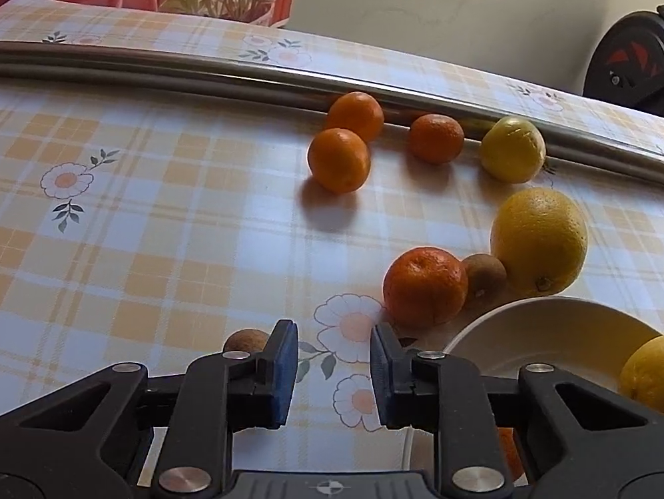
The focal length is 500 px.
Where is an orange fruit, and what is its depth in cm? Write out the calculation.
Location: (338, 157)
Edges: (338, 128), (338, 193)
Apparent size = 193 - 128 = 65 px
Physical size ~ 3.6 cm
Depth = focal length * physical size / apparent size = 500 * 3.6 / 65 = 27.7 cm
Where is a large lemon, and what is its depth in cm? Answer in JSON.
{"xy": [538, 229], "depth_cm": 23.5}
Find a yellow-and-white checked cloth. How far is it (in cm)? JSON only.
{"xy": [5, 241], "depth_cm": 21.2}
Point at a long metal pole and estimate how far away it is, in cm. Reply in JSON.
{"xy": [38, 60], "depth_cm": 30.6}
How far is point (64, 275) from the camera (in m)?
0.208
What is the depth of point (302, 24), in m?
1.356
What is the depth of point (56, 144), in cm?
27.1
